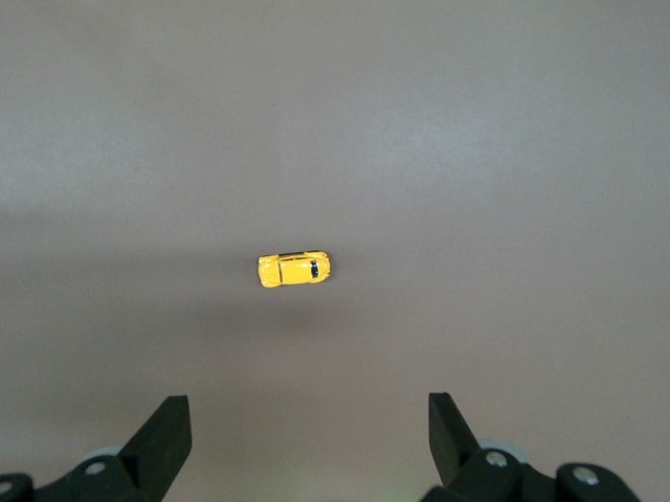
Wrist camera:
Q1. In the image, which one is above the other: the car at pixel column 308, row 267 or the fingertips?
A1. the car at pixel column 308, row 267

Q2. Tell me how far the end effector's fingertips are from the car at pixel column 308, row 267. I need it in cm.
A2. 41.2

